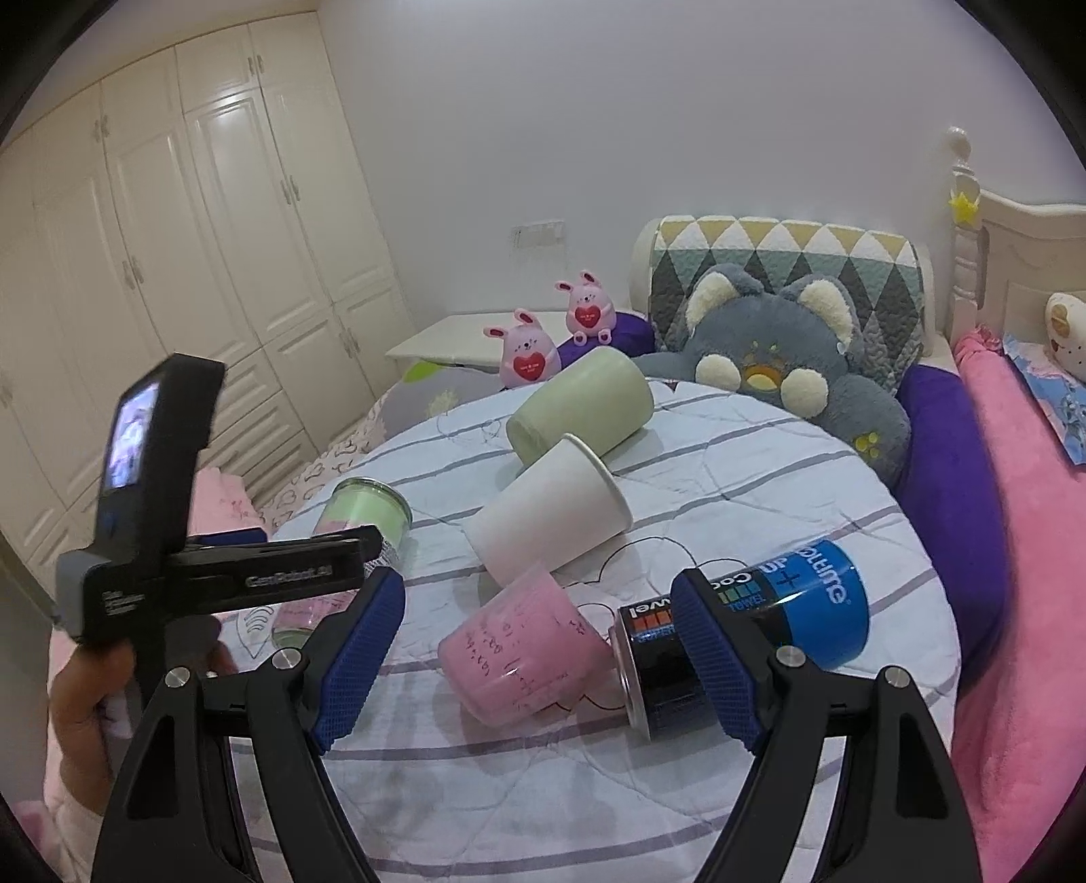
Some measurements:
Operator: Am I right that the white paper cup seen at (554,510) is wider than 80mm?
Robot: nope
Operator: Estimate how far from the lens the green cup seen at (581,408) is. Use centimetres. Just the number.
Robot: 31.5
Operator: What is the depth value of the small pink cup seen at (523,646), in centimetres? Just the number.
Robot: 17.1
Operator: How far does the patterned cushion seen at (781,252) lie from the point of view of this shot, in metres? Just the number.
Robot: 0.724
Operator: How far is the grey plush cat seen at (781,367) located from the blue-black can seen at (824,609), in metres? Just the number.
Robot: 0.686
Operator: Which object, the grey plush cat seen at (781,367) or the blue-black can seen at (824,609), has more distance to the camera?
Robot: grey plush cat
